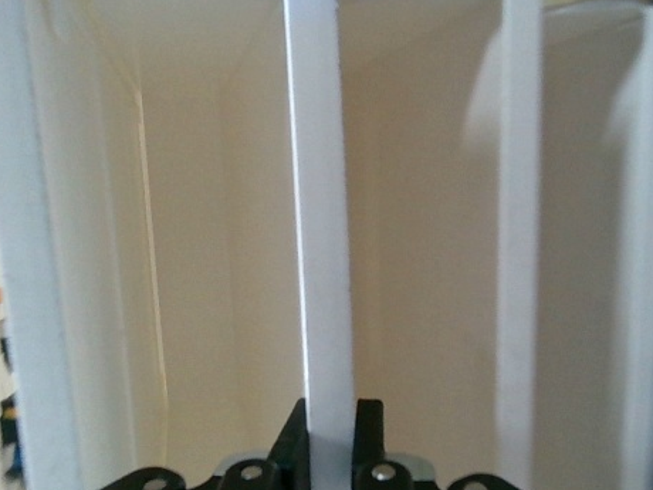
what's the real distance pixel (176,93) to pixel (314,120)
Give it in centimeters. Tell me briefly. 23.7 cm
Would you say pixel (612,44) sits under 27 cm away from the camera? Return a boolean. true
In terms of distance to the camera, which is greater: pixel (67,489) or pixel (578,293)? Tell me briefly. Pixel (578,293).
